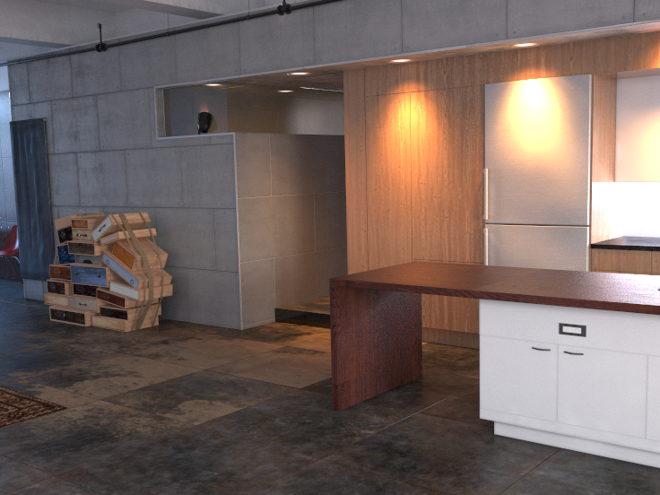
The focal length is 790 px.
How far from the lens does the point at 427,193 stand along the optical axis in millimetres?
7645

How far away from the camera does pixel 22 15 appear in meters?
10.1

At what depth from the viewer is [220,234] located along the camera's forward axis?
28.7 feet

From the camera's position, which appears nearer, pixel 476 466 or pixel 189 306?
pixel 476 466

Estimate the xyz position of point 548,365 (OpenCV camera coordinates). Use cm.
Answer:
(132, 71, 478)

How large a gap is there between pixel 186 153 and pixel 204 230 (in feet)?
2.93

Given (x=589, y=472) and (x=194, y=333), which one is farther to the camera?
(x=194, y=333)

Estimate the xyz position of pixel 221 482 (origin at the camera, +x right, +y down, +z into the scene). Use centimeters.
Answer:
(-61, 132, 441)

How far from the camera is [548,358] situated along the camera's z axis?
478 centimetres

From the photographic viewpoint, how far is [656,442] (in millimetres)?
4431

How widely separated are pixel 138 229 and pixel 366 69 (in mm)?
3214

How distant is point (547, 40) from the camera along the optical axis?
6533 millimetres

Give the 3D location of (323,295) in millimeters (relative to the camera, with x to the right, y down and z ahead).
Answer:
(-84, 594, 9802)

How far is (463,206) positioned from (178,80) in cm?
363

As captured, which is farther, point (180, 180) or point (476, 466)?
point (180, 180)

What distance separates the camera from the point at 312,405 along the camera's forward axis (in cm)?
583

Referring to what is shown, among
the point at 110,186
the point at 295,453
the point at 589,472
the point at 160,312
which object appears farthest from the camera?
the point at 110,186

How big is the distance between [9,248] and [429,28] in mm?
8580

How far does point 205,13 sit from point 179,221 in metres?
2.33

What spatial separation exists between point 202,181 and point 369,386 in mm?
3807

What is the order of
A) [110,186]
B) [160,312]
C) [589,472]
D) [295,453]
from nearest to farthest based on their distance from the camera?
[589,472] → [295,453] → [160,312] → [110,186]

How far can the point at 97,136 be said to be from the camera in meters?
9.97

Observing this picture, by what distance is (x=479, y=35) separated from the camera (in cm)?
663
